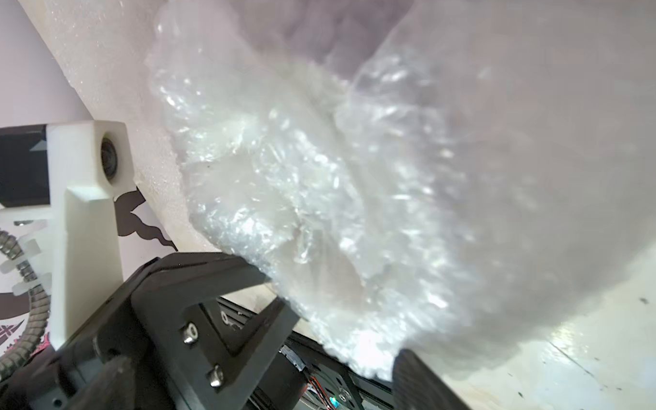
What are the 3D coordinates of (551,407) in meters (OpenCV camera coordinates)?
(0.124, 0.108, 0.220)

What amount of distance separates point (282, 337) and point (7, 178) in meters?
0.135

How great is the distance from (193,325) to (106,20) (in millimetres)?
313

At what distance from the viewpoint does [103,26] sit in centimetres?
29.1

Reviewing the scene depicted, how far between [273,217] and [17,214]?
0.356 feet

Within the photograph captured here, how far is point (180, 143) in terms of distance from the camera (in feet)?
0.353

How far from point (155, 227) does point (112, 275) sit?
537 mm

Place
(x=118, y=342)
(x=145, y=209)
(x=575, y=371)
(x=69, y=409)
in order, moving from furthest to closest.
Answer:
(x=145, y=209) > (x=575, y=371) > (x=118, y=342) > (x=69, y=409)

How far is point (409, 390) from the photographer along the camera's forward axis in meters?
0.093

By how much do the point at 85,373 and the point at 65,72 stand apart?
0.500 m

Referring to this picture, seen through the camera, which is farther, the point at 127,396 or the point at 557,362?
the point at 557,362

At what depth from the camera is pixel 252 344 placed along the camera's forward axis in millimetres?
149

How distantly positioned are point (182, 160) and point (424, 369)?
97 mm

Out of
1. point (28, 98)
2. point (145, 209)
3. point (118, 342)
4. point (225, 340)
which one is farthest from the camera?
point (145, 209)

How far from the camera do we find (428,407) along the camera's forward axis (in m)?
0.084

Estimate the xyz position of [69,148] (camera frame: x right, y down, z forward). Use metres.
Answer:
(-0.103, -0.021, 0.111)

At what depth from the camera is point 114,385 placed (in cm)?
7.7

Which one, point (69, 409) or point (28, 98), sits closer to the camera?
point (69, 409)

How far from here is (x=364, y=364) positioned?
0.113 m

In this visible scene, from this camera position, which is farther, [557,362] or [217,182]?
[557,362]

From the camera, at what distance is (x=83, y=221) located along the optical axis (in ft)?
0.399

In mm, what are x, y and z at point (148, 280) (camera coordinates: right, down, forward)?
(-77, 30, 128)

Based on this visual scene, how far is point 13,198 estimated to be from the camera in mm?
111
